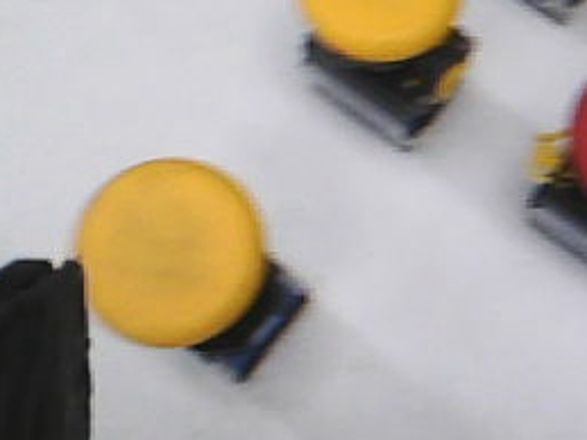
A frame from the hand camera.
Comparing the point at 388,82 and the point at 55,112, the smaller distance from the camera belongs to the point at 388,82.
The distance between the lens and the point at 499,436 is 28.3cm.
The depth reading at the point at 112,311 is 22.7cm.
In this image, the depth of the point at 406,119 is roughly 27.3cm.
